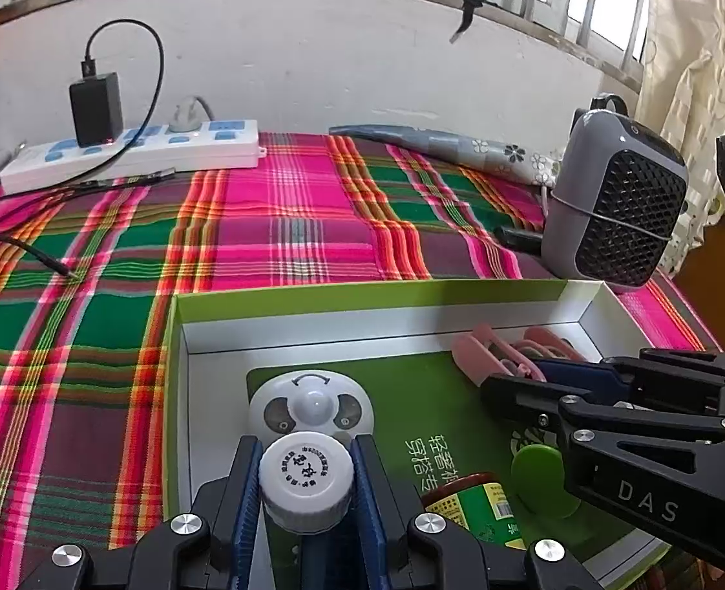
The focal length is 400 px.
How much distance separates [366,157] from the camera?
1.279ft

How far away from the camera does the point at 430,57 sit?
0.507m

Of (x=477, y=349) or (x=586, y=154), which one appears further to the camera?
(x=586, y=154)

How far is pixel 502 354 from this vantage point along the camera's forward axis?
7.02 inches

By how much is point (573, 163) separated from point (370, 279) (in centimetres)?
16.0

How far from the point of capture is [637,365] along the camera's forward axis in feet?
0.471

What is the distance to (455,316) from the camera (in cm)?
19.4

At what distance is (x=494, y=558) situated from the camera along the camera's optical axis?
67mm

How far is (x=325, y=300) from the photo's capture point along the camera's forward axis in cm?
16.4

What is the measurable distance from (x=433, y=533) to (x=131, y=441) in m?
0.117

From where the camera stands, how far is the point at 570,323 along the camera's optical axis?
0.764 ft

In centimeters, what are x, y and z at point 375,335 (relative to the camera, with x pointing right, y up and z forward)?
(0.6, -1.9, 18.5)

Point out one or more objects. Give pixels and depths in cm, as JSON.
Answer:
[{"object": "white round panda-faced gadget", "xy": [311, 407], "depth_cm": 12.9}, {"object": "green disc", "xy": [539, 473], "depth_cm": 12.7}, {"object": "white cap", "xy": [307, 479], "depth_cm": 9.8}, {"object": "white power strip", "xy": [136, 154], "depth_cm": 28.6}, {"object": "shallow green-rimmed box", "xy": [368, 295], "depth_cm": 16.9}]

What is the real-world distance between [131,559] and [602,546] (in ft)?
0.575

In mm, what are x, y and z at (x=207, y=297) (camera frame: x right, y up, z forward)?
(-59, 0, 145)

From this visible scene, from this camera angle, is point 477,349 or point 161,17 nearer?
point 477,349

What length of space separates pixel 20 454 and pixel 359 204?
27.4cm

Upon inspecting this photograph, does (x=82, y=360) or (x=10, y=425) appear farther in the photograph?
(x=82, y=360)
